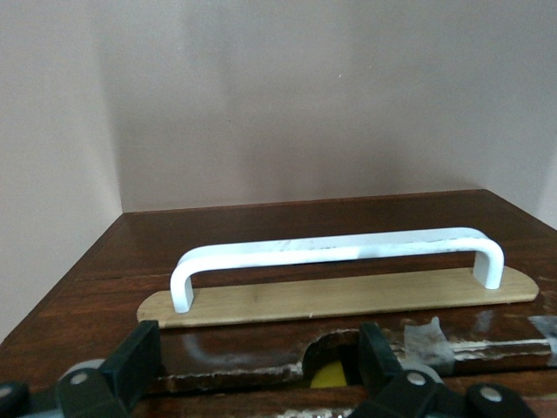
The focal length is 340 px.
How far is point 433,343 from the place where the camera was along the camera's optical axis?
0.148m

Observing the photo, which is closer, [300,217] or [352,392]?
[352,392]

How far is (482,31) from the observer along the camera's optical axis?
265 millimetres

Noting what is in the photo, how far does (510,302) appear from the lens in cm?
16.9

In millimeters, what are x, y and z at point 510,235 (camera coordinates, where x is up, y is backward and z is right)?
(-16, -235, 161)

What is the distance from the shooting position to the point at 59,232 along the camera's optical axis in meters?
0.324

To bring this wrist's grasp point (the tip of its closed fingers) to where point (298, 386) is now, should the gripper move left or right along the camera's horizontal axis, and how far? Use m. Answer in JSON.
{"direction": "right", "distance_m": 0.018}

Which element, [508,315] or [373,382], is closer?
[373,382]

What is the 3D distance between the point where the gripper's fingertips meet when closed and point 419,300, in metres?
0.082

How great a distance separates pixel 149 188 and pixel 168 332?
178 millimetres

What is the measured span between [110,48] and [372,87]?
8.33 inches

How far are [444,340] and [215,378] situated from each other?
10.1 centimetres

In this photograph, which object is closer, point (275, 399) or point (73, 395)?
point (73, 395)

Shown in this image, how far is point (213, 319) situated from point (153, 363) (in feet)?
0.112

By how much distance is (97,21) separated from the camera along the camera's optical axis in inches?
9.96

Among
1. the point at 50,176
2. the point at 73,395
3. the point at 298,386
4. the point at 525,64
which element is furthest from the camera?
the point at 50,176

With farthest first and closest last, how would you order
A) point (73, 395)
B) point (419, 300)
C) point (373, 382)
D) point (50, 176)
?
1. point (50, 176)
2. point (419, 300)
3. point (373, 382)
4. point (73, 395)

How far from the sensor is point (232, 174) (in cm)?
30.7

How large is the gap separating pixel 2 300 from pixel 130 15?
0.319m

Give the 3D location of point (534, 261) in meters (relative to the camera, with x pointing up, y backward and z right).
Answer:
(-0.030, -0.203, 0.154)

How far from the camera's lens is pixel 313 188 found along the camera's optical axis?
316 mm

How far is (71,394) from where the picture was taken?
9.8 centimetres

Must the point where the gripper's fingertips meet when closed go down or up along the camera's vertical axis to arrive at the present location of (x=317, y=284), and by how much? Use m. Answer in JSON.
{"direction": "up", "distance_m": 0.023}

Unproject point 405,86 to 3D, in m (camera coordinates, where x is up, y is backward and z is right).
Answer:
(0.105, -0.281, 0.104)

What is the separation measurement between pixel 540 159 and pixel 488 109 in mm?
76

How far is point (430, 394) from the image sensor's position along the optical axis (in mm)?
98

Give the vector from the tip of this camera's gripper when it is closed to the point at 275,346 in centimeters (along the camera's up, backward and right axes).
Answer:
(0.2, 1.2, 0.8)
